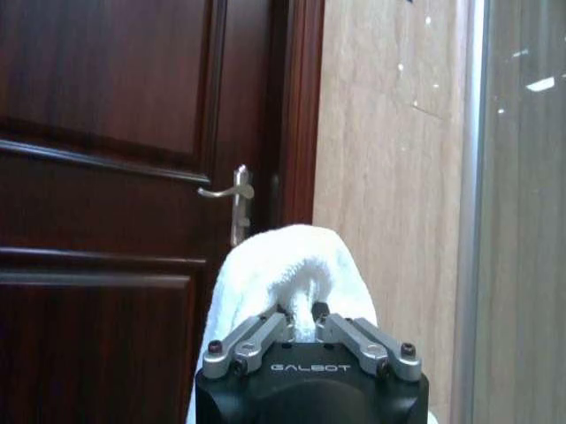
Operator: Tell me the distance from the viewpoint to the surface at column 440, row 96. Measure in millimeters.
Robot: 789 mm.
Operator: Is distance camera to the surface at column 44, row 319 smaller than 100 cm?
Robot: Yes.
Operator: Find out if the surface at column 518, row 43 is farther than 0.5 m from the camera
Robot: Yes.
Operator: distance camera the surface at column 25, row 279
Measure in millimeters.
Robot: 512 mm.
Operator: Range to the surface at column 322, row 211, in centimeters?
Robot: 63.7 cm.
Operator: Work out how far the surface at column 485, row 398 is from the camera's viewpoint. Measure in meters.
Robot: 0.747 m.
